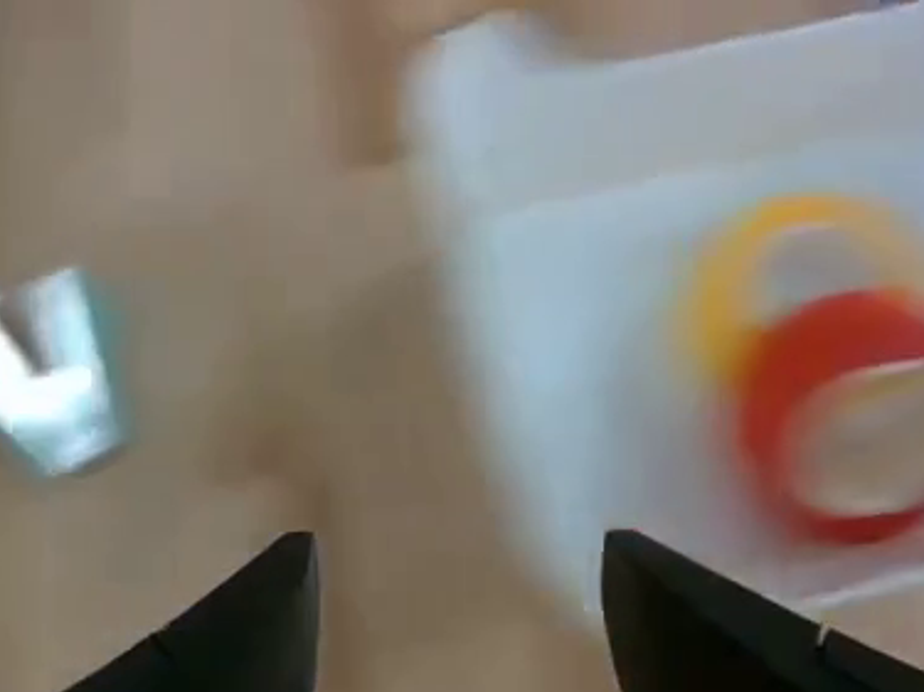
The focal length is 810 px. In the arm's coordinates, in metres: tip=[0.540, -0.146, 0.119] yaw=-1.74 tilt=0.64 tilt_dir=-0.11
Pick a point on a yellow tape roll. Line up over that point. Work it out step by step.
Yellow tape roll: pixel (799, 257)
Where the gripper would land: (461, 629)
Gap right in the image ≈ 0.097 m
Gap up in the image ≈ 0.102 m
Image right, in the arm's axes = (cos(yaw), sin(yaw)) = (cos(-1.74), sin(-1.74)) = (-0.168, -0.986)
Image up, in the arm's axes = (-sin(yaw), cos(yaw)) = (0.986, -0.168)
Move = gap right × image right + gap up × image up = 0.097 × (-0.168, -0.986) + 0.102 × (0.986, -0.168) = (0.084, -0.113) m
Target = tip + move = (0.540, -0.146) + (0.084, -0.113) = (0.624, -0.259) m
Distance to move = √(0.084² + (-0.113)²) = 0.141 m
Lined up already (within 0.02 m)? 0.141 ≥ 0.02, so no
